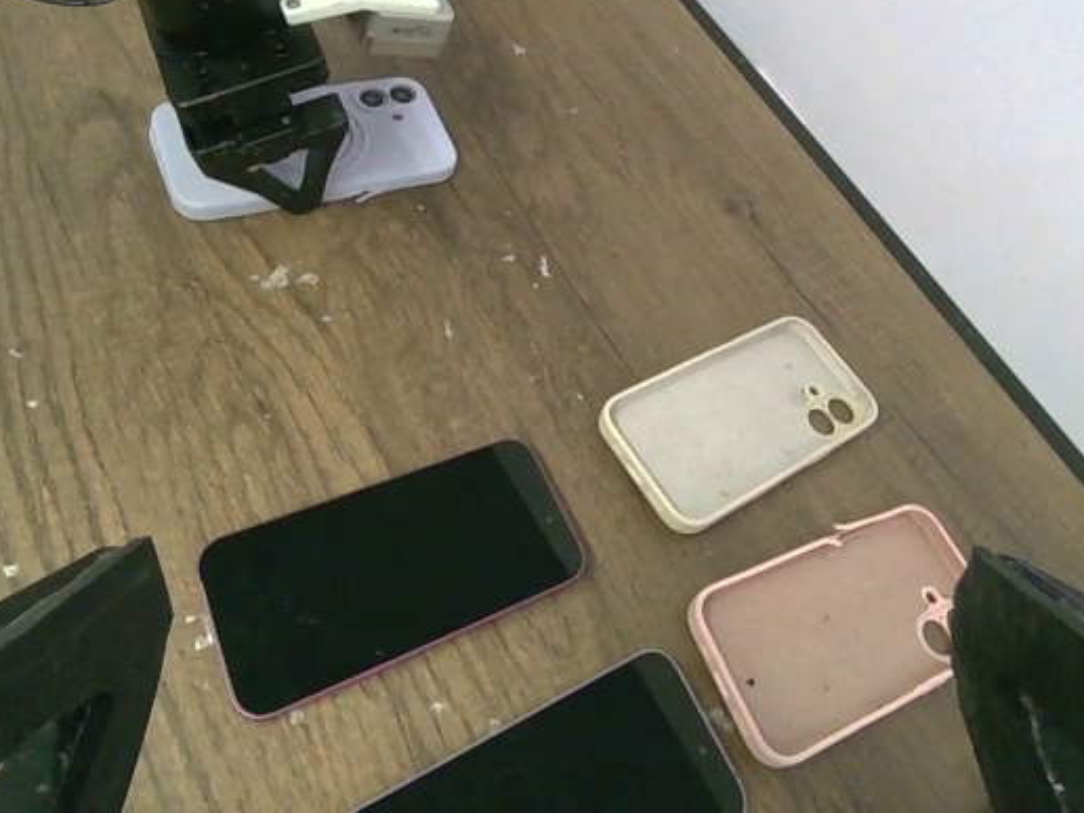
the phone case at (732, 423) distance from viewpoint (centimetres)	42.2
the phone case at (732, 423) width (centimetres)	7.6
